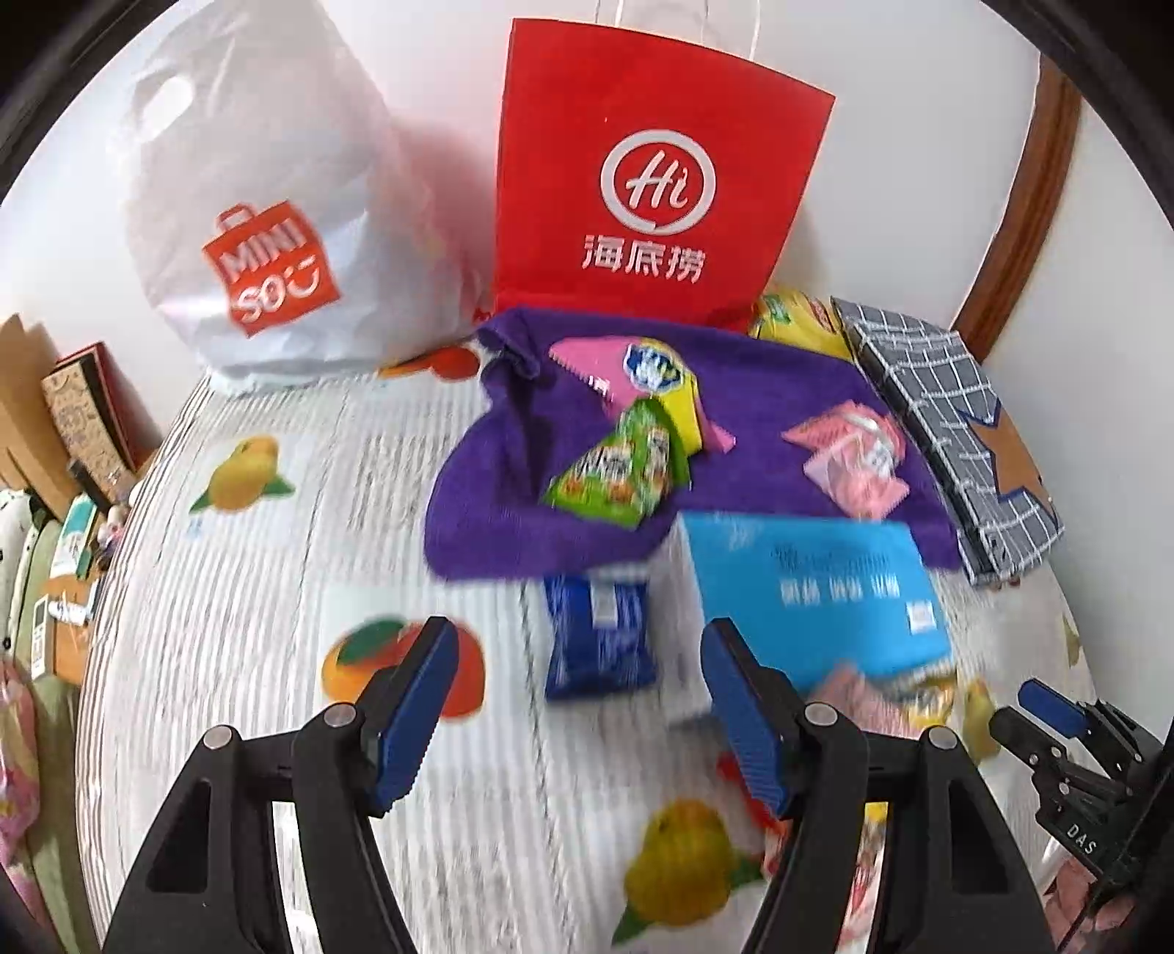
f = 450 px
From the red Haidilao bag at (654, 164), how far is the dark blue packet at (601, 654) (centimeters)? Round it.

Approximately 31 cm

What's the depth of the purple cloth at (486, 525) in this frame (centimeters)? Round it.

Approximately 21 cm

Find the true width of the dark blue packet at (601, 654). In centimeters, please. Round it.

Approximately 4 cm

